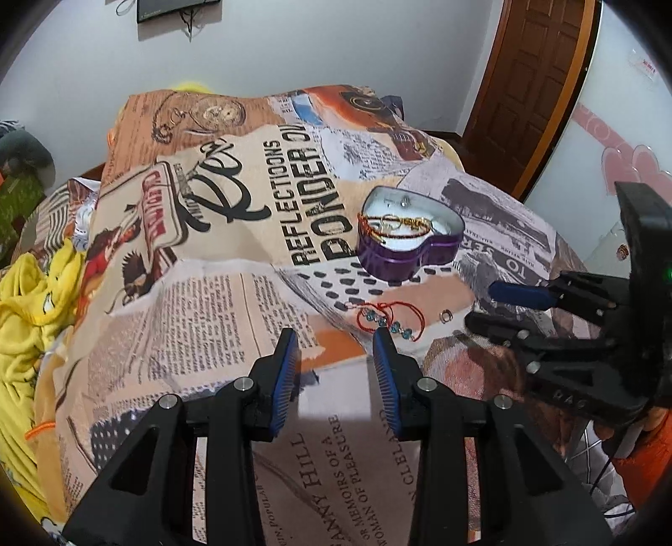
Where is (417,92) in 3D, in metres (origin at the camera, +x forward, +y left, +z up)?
(1.473, -0.584, 1.288)

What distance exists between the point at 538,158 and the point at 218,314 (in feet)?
4.461

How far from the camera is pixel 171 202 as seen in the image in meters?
0.244

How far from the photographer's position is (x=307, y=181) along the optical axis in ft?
0.961

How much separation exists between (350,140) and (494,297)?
0.303 meters

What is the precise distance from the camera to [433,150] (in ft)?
1.460

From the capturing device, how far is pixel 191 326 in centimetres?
13.4

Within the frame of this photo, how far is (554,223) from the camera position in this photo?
2.979 ft

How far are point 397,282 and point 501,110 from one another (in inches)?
82.96

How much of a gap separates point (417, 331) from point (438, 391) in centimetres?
11.4

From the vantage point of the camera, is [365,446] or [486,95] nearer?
[365,446]

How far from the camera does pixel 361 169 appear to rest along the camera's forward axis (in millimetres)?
328

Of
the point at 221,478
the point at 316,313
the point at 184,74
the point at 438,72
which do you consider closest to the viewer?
the point at 221,478

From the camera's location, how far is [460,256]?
0.235 m

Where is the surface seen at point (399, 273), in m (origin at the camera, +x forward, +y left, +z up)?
(0.206, -0.051, -0.002)

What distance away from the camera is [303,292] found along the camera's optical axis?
0.617 feet

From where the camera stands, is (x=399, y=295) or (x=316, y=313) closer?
(x=316, y=313)

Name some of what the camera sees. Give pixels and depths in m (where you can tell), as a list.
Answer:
- wooden door (538,76)
- small silver ring (445,316)
- bedspread (252,294): 0.167 m
- purple heart-shaped tin (410,248): 0.194 m
